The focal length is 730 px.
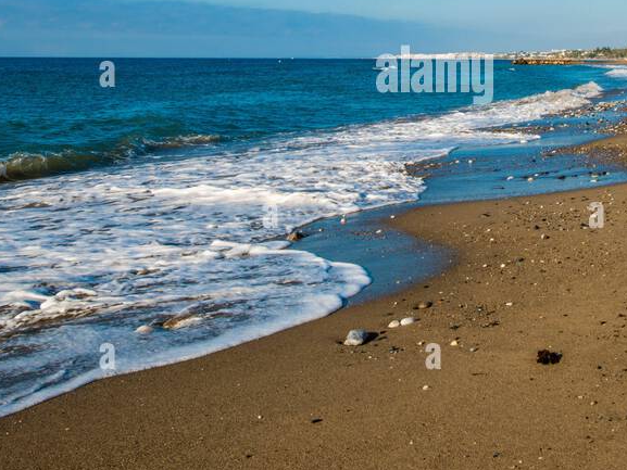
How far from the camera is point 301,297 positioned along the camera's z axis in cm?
813

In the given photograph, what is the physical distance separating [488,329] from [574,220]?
4.58 metres

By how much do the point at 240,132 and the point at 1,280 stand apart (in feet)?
75.9

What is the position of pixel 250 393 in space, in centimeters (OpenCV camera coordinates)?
(-42, 113, 573)

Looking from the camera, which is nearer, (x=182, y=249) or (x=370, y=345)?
(x=370, y=345)

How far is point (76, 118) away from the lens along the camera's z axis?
39628 mm

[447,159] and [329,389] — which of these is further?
[447,159]

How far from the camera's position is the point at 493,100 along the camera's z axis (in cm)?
5296

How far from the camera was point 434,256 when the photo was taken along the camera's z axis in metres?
9.56

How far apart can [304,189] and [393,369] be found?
10259mm

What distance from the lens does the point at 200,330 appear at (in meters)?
7.28

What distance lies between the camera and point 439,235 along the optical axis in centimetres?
1077

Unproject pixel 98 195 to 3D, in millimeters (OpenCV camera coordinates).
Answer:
(-4419, -904, 16421)

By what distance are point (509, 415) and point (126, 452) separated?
2382 mm

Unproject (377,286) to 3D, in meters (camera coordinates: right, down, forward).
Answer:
(0.75, 0.56, 8.52)

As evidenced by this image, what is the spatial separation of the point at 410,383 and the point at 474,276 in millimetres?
3078

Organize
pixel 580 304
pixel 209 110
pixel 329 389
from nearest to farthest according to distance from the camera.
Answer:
pixel 329 389, pixel 580 304, pixel 209 110

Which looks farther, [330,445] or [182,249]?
[182,249]

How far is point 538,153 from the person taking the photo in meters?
19.6

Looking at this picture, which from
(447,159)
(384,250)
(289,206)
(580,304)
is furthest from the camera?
(447,159)

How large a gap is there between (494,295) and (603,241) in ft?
7.92

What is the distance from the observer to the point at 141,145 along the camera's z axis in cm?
2684

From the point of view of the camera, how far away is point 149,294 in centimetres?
869
